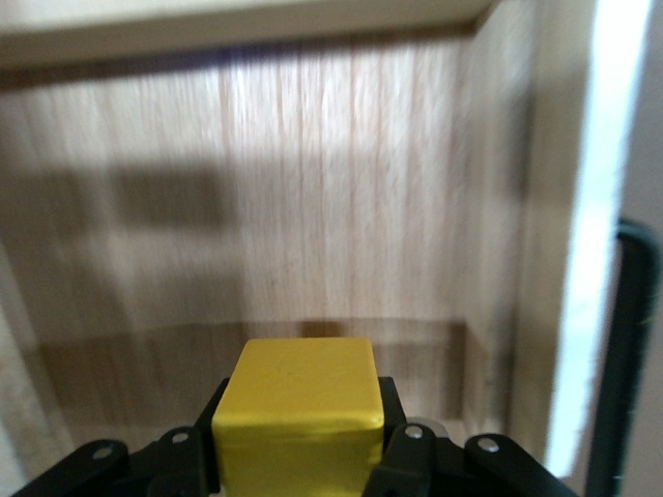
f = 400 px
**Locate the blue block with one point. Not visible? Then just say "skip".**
skip

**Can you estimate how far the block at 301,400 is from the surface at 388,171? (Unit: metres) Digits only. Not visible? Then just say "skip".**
0.091

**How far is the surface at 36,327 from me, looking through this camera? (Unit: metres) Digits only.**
0.204

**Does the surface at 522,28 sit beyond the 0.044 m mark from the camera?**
Yes

